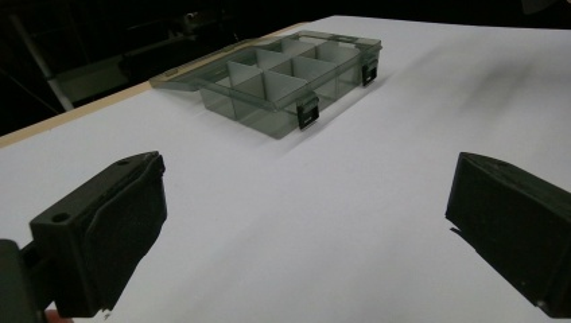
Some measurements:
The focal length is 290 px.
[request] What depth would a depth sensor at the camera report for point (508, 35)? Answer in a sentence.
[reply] Relative to the camera, point (508, 35) sits at a depth of 46.3 cm.
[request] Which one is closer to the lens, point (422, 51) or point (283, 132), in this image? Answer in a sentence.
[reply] The nearer to the camera, of point (422, 51) and point (283, 132), is point (283, 132).
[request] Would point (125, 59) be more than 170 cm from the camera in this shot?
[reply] Nope.
